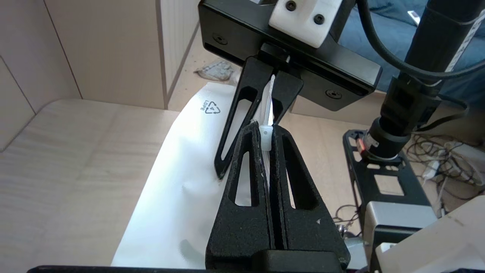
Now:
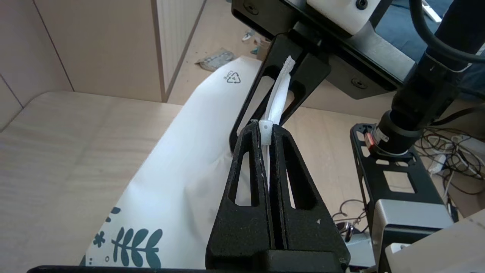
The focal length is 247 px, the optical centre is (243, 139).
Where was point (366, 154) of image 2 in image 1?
[358, 158]
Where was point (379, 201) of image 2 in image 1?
[370, 203]
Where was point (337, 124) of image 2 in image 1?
[333, 131]
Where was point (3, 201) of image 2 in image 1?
[20, 199]
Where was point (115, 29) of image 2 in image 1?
[123, 42]
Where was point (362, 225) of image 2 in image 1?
[355, 228]
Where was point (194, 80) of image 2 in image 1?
[192, 88]
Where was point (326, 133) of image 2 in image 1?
[322, 140]
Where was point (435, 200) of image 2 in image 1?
[423, 201]
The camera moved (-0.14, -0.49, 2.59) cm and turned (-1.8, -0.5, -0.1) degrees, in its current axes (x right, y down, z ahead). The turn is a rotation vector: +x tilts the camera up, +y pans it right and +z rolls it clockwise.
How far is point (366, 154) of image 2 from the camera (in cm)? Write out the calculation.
In image 1: (358, 158)
Lens distortion: small
With the camera's turn undone = (358, 158) rotated by (1.8, 0.5, 0.1) degrees = (360, 150)
Shift in x = 360 - 366 = -6 px, too small to triangulate
Depth by eye ≈ 57.6 cm
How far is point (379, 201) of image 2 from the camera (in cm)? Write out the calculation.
In image 1: (370, 203)
Lens distortion: small
With the camera's turn undone = (370, 203) rotated by (1.8, 0.5, 0.1) degrees = (372, 195)
Shift in x = 372 - 379 = -7 px, too small to triangulate
Depth by eye ≈ 48.9 cm
